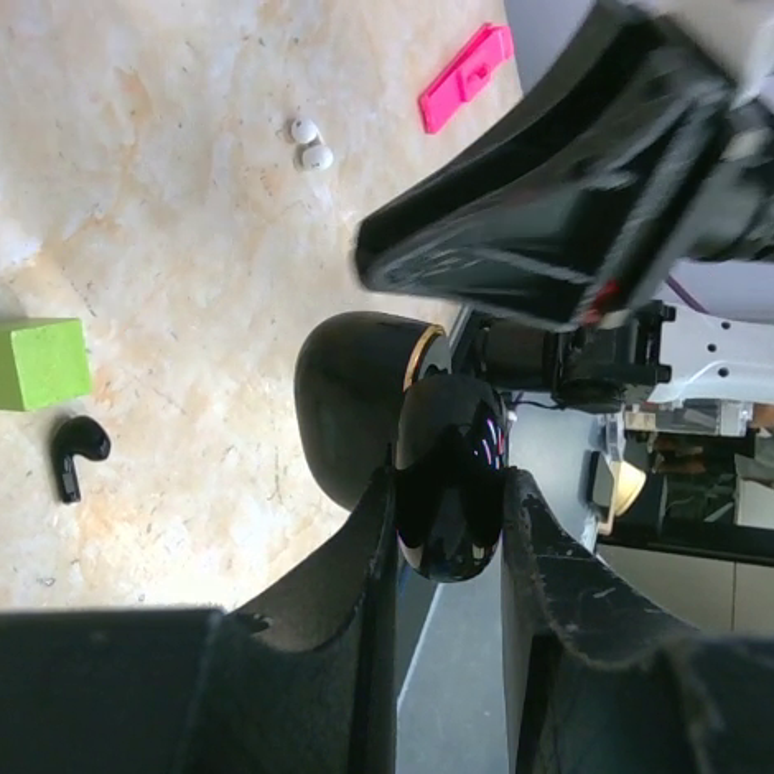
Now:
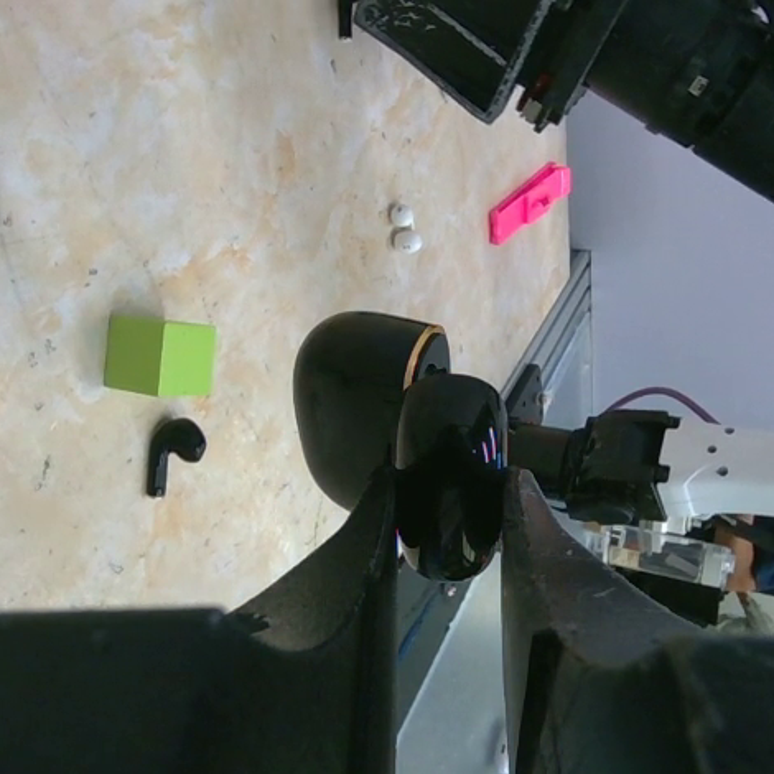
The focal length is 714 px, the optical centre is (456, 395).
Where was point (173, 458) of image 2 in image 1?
[80, 461]
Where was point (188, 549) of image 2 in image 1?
[128, 540]
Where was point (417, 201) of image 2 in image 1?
[322, 108]
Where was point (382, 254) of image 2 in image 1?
[291, 178]
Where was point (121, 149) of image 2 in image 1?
out of view
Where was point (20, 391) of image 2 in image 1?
out of view
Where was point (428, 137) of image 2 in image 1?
[321, 30]
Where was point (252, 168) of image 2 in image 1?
[95, 121]
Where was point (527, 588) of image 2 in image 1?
on the gripper
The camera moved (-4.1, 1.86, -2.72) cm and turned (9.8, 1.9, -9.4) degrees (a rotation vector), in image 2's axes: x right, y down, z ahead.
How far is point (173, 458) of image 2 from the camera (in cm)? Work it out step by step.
In image 1: (80, 461)
Lens distortion: small
Without the rotation = (80, 461) rotated by (-9.8, -1.9, 9.4) degrees = (24, 521)
Shift in x = 24 − 173 = -149 px
Pixels from centre = 24 − 456 = -432 px
Depth = (focal length × move right − pixels from centre × move ahead) / shift = (714 × (-4.1) − (-432) × (-2.72)) / (-149) = (-2927.4 − 1175.04) / (-149) = -4102.44 / (-149) = 27.5 cm
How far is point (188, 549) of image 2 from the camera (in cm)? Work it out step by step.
In image 1: (128, 540)
Lens distortion: small
Without the rotation = (128, 540) rotated by (-9.8, -1.9, 9.4) degrees = (52, 614)
Shift in x = 52 − 188 = -136 px
Pixels from centre = 52 − 456 = -404 px
Depth = (focal length × move right − pixels from centre × move ahead) / shift = (714 × (-4.1) − (-404) × (-2.72)) / (-136) = (-2927.4 − 1098.88) / (-136) = -4026.28 / (-136) = 29.6 cm
